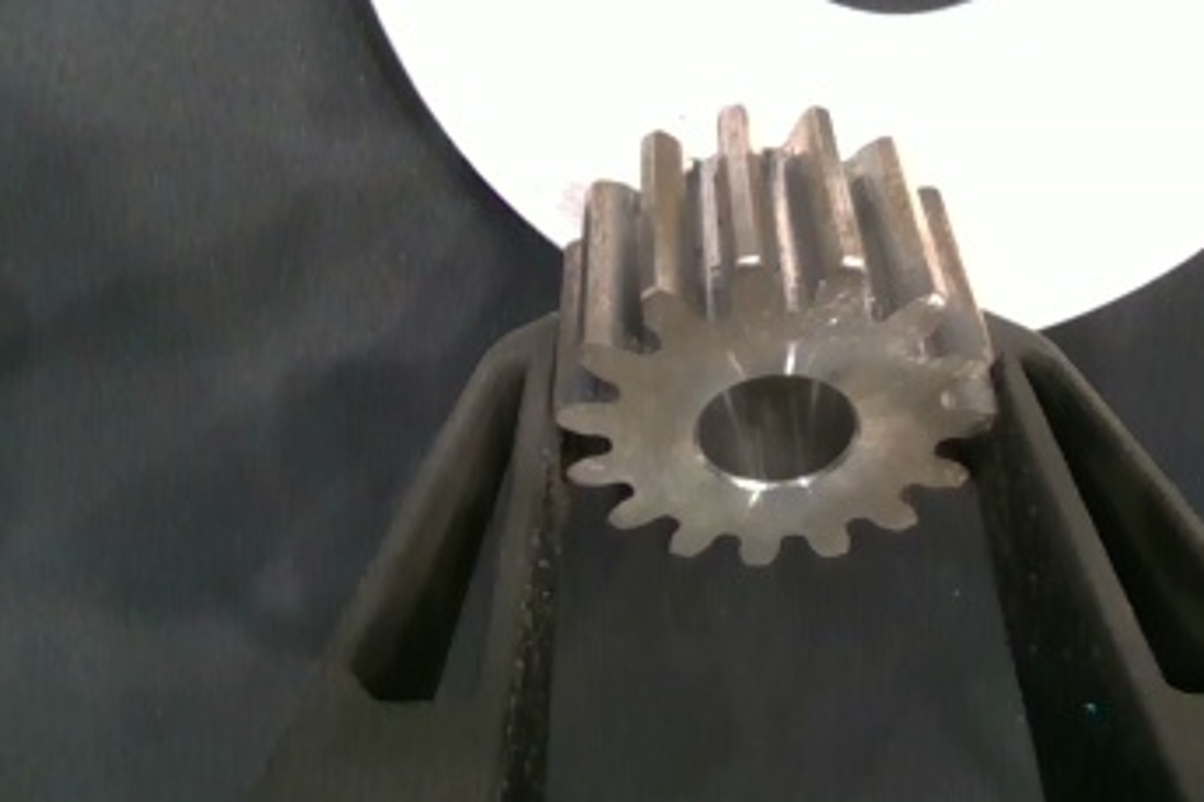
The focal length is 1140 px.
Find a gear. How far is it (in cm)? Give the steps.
Position in the image: (775, 337)
Edge pixels: (565, 336), (985, 336)
Size in the image = 985 - 565 = 420 px
Physical size ≈ 3.8 cm
Depth = focal length · physical size / size in the image = 1140 · 3.8 / 420 = 10.3 cm
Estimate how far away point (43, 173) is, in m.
0.152
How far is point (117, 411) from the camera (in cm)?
16.3
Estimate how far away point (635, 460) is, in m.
0.109
